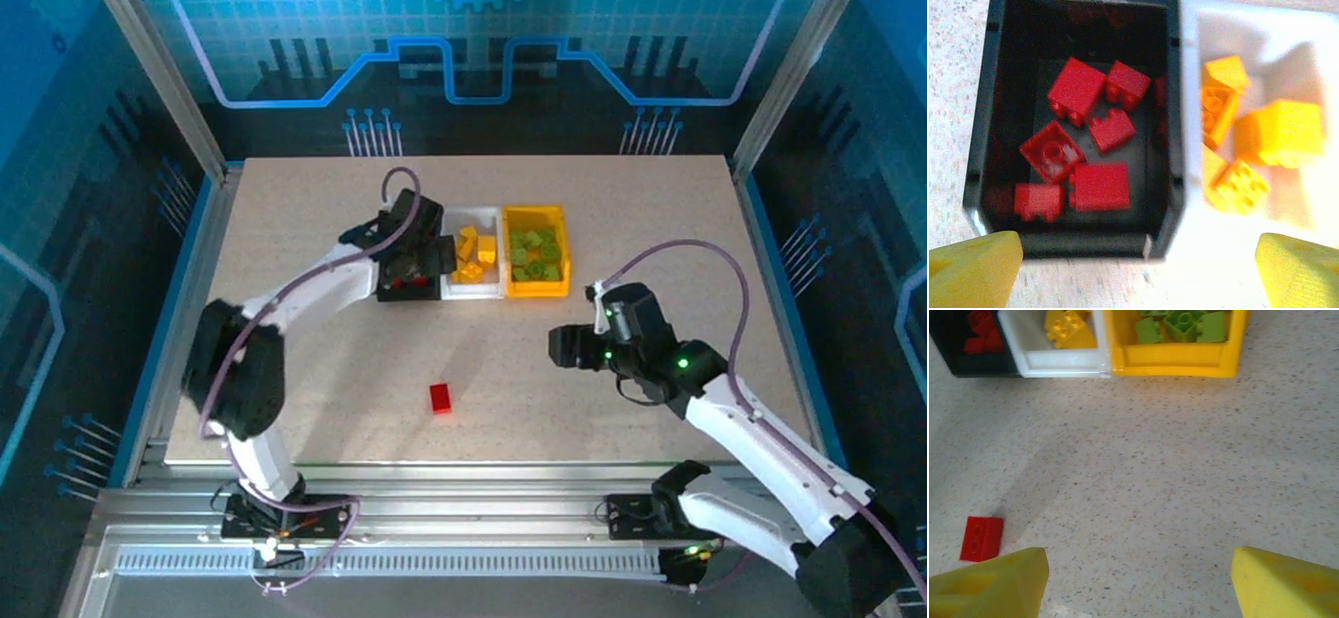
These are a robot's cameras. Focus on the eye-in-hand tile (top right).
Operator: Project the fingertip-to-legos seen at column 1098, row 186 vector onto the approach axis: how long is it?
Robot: approx. 8.2cm
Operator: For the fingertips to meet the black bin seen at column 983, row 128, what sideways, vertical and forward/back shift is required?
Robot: left 8.6cm / up 2.3cm / forward 6.0cm
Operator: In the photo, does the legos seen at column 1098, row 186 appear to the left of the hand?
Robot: yes
